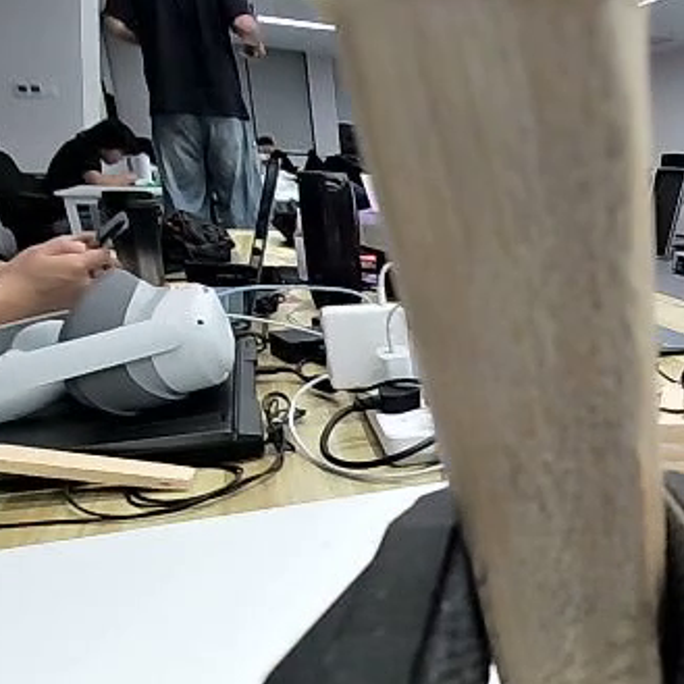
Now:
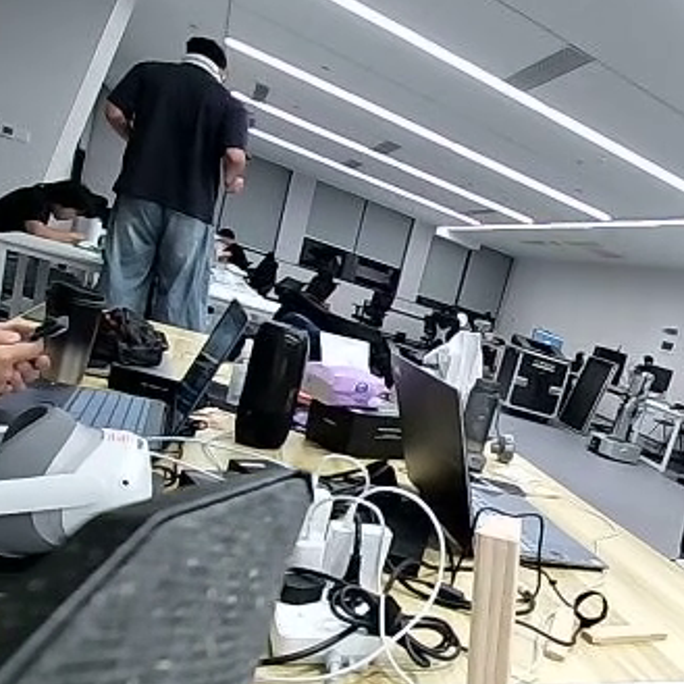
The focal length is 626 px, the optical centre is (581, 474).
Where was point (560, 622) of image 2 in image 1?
[668, 397]
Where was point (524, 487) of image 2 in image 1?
hidden
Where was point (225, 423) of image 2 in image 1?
[302, 295]
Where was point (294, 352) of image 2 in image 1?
[338, 199]
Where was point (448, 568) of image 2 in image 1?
hidden
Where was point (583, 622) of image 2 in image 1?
out of view
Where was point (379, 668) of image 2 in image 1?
hidden
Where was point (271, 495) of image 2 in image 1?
moved
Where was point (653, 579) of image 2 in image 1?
out of view
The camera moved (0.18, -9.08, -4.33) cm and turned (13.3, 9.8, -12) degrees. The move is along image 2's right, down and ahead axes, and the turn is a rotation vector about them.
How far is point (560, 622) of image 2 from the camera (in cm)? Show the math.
Same point in image 1: (668, 397)
Lens distortion: small
Without the rotation = (668, 397) rotated by (-13.3, -9.8, 12) degrees = (559, 551)
Shift in y = 551 − 622 = -71 px
Pixels from centre = 551 − 474 = 77 px
Depth = (focal length × move down − pixels from centre × move ahead) ÷ shift = (626 × (-9.08) − 77 × (-4.33)) ÷ (-71) = (-5684.08 − (-333.41)) ÷ (-71) = -5350.67 ÷ (-71) = 75.4 cm
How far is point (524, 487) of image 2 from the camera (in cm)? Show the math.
Same point in image 1: hidden, so can't triangulate
Depth ≈ 141.0 cm
